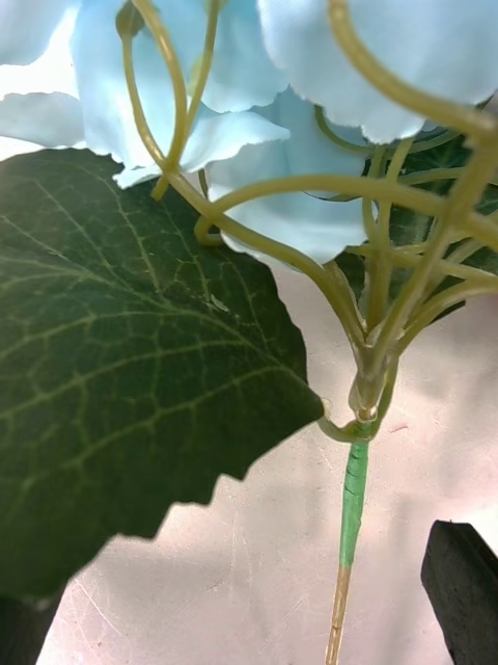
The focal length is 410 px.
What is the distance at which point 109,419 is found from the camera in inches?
1.55

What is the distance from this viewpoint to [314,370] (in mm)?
122

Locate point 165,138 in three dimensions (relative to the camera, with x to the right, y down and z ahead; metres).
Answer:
(-0.013, -0.031, 0.065)

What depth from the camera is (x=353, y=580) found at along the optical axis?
14.1 centimetres

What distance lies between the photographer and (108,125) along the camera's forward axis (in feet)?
0.244

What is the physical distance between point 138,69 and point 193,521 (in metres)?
0.121

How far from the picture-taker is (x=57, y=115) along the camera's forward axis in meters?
0.080

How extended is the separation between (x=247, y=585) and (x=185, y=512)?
0.036 meters

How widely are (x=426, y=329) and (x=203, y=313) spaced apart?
86mm

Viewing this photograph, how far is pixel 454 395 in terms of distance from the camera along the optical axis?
0.420 ft

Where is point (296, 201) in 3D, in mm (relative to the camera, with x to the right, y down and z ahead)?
(9, -25, 77)

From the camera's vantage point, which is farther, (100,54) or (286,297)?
(286,297)

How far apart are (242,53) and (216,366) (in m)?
0.050

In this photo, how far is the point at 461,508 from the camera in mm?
138

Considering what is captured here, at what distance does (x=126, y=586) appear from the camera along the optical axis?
0.132 metres

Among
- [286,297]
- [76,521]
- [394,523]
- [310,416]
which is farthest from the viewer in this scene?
[394,523]

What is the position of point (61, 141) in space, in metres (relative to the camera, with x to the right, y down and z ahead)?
(-0.039, -0.041, 0.086)

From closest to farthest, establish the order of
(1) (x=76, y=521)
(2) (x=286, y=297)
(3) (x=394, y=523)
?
(1) (x=76, y=521), (2) (x=286, y=297), (3) (x=394, y=523)

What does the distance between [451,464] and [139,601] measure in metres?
0.113

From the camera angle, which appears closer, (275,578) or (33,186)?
(33,186)

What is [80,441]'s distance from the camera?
0.037 metres

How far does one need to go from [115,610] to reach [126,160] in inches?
5.49

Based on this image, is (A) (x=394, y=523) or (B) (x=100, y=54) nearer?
(B) (x=100, y=54)
